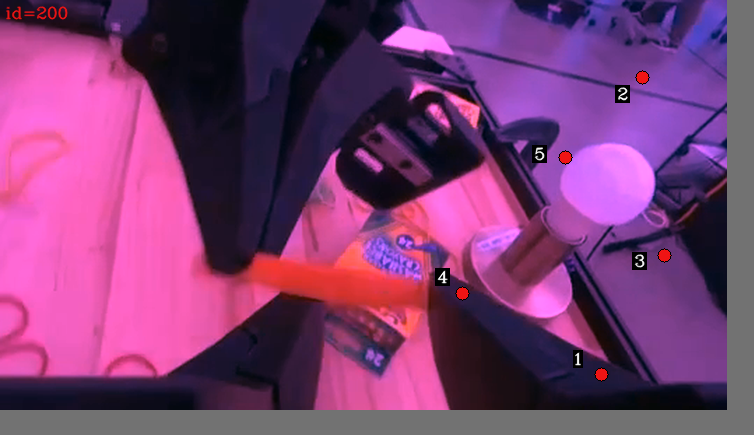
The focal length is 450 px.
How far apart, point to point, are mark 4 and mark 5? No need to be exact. 2622 mm
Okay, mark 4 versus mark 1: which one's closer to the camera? mark 1
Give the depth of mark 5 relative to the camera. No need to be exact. 2473 mm
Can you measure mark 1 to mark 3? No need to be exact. 2466 mm
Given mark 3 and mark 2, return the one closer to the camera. mark 3
